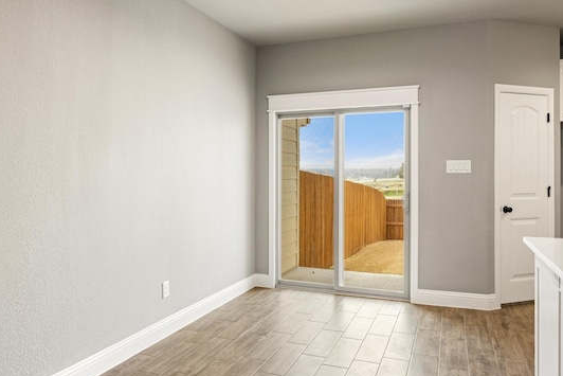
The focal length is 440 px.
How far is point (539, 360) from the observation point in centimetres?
222

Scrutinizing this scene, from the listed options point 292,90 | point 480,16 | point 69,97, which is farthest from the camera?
point 292,90

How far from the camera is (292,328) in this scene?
3.58 meters

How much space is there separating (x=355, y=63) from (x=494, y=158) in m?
1.61

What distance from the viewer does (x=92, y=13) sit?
2.65m

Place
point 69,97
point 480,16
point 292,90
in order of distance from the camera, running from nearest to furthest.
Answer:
point 69,97
point 480,16
point 292,90

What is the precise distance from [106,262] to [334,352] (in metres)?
1.65

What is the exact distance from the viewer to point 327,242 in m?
4.78

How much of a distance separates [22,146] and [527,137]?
422cm

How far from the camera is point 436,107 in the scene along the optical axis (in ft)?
14.0

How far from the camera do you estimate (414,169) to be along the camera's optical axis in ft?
14.2

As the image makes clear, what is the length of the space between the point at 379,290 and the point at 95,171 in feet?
10.0

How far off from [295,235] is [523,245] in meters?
2.22

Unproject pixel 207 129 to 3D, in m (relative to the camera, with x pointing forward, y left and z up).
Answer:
(3.96, 0.66, 0.53)

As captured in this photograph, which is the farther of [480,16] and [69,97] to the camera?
[480,16]

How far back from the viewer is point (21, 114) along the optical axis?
7.24 ft

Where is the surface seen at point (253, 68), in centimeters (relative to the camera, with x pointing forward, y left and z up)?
(487, 31, 133)

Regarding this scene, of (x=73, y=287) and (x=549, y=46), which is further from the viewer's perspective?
(x=549, y=46)

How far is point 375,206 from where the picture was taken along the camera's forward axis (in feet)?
15.1

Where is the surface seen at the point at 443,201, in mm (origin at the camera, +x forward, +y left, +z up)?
(4267, -1535, -128)

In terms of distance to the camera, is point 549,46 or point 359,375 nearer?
point 359,375

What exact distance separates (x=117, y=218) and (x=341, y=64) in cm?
280

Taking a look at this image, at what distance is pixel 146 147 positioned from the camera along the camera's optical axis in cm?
314
